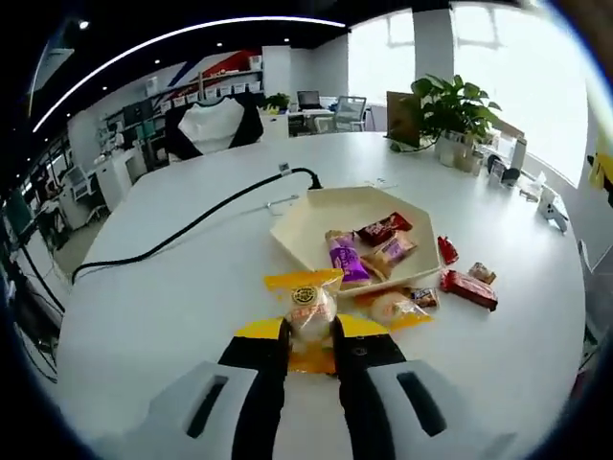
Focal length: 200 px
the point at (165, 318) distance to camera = 16 centimetres
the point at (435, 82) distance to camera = 52 centimetres
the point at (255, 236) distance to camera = 28 centimetres
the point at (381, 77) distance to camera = 246 centimetres
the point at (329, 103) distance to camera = 285 centimetres
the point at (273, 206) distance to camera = 34 centimetres
